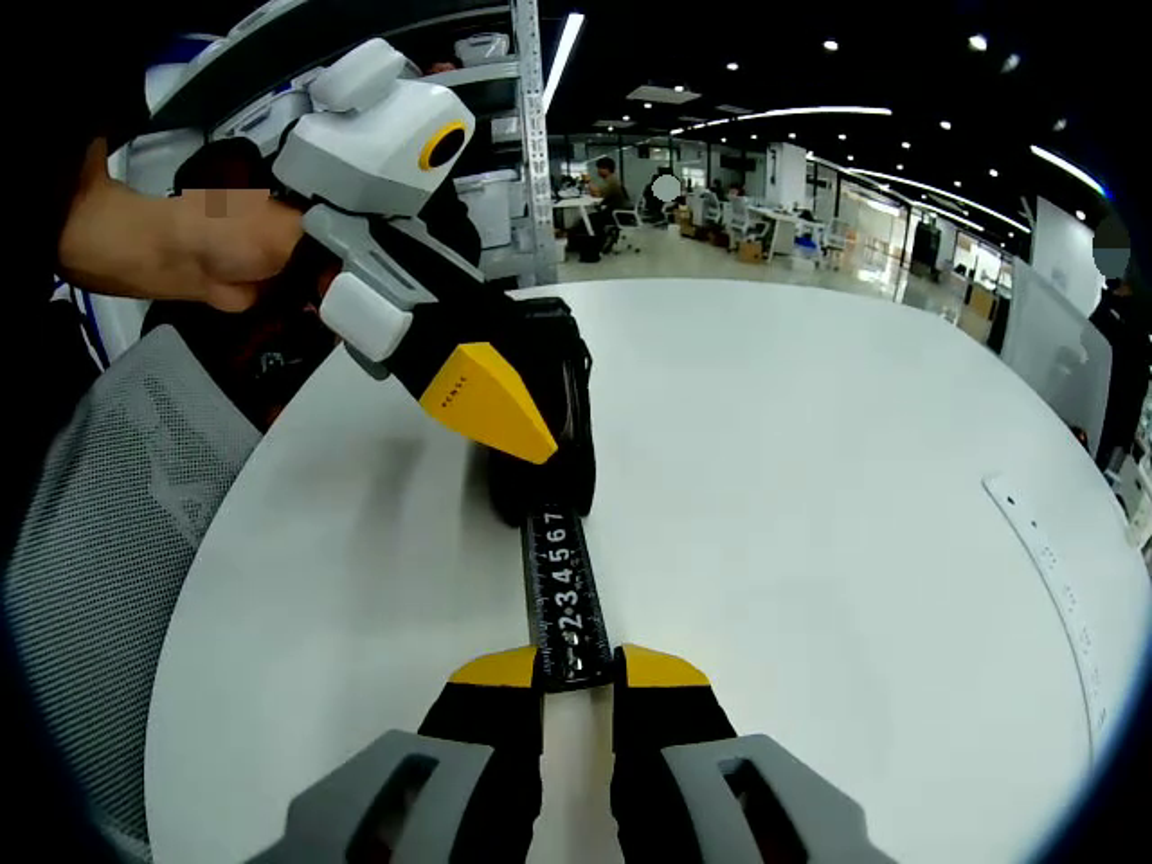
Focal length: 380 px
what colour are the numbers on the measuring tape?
the numbers are white.
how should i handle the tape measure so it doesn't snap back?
keep a firm grip on the end of the tape and let it retract slowly.
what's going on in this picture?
two grippers are working with a tape measure on a white table, with an office in the background.
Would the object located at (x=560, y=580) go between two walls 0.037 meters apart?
yes
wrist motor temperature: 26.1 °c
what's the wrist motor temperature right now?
the wrist motor is at 26.1 °c.
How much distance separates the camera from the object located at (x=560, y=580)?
0.134 meters
